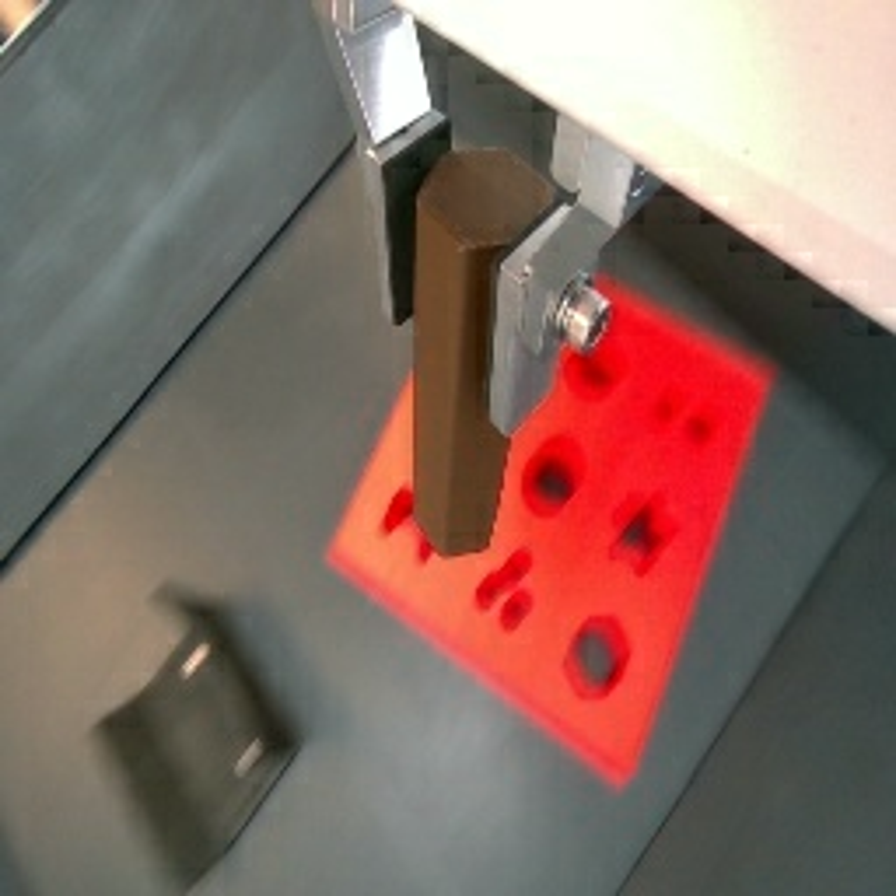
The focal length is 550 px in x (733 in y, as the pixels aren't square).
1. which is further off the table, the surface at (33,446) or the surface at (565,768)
The surface at (33,446)
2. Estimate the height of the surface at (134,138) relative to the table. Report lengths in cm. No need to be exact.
Around 9 cm
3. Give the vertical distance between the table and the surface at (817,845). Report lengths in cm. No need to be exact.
Around 6 cm
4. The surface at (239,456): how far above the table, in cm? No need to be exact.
Around 0 cm
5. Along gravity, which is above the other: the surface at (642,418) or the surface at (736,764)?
The surface at (642,418)
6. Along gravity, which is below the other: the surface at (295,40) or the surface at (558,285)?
The surface at (295,40)
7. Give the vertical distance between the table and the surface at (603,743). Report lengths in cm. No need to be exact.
Around 5 cm
